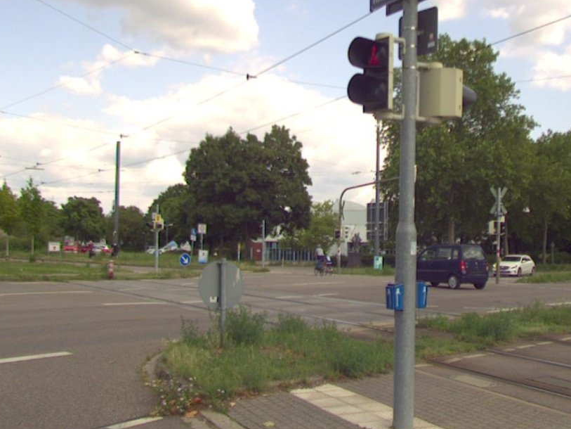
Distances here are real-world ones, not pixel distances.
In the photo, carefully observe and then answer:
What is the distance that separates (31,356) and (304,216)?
194 ft

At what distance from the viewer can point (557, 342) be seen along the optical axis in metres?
10.9

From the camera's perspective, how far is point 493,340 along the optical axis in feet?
33.9

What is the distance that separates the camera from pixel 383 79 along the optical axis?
514 centimetres

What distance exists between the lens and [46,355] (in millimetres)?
9033

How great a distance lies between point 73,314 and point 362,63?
11.0 meters

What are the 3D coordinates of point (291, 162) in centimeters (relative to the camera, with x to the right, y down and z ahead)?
(62, -480, 6663)

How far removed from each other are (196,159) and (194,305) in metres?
48.1

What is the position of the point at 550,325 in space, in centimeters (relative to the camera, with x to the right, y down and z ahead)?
(519, 210, 1339)

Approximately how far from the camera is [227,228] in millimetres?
73019

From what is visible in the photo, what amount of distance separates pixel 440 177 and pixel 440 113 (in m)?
46.2

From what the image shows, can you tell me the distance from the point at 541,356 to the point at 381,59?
5.78m

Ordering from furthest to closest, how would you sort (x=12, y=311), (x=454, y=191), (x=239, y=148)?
1. (x=239, y=148)
2. (x=454, y=191)
3. (x=12, y=311)

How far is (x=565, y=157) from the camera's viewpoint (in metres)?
73.8

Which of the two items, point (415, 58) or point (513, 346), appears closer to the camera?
point (415, 58)

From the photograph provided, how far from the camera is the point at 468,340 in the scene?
10863 mm

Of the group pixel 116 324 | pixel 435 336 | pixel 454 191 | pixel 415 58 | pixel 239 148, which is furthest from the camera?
pixel 239 148

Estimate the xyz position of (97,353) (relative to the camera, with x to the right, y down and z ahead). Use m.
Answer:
(-2.43, 1.76, 9.27)

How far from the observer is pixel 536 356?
9418 mm

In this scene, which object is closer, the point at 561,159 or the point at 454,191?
the point at 454,191

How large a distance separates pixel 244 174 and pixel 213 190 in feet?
11.4

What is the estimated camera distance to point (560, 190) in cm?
6255

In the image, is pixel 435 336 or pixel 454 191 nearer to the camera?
pixel 435 336
